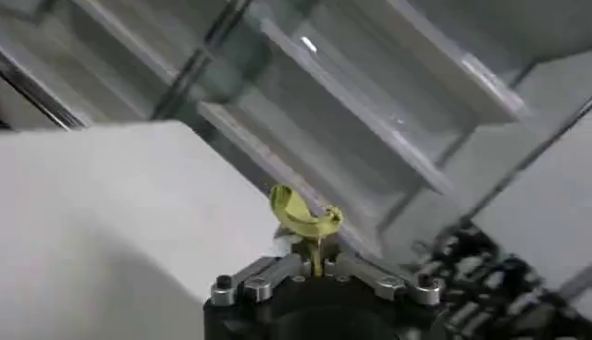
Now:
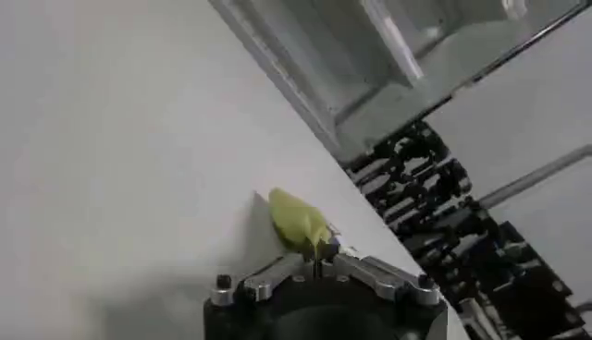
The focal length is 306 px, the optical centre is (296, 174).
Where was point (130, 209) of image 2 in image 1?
out of view
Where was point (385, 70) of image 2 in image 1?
[415, 177]
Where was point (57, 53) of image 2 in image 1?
[168, 328]
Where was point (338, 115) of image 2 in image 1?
[379, 223]
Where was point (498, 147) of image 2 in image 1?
[560, 227]
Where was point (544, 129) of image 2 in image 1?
out of view
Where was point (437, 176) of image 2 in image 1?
[499, 272]
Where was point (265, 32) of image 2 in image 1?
[299, 166]
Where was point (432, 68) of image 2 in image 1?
[459, 172]
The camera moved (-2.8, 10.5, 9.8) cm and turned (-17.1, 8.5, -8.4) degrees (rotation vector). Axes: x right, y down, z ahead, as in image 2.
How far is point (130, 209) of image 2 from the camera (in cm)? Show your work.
Same point in image 1: out of view, so can't triangulate
Depth ≈ 15.7 cm
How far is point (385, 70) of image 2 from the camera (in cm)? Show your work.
Same point in image 1: (415, 177)
Lens distortion: small
Without the rotation = (415, 177) rotated by (17.1, -8.5, 8.4) degrees = (373, 100)
Shift in y = 100 − 70 = 30 px
Pixels from centre = 100 − 174 = -74 px
Depth = (focal length × move down − pixels from centre × move ahead) / shift = (306 × 10.5 − (-74) × 9.8) / 30 = (3213 − (-725.2)) / 30 = 3938.2 / 30 = 131.3 cm
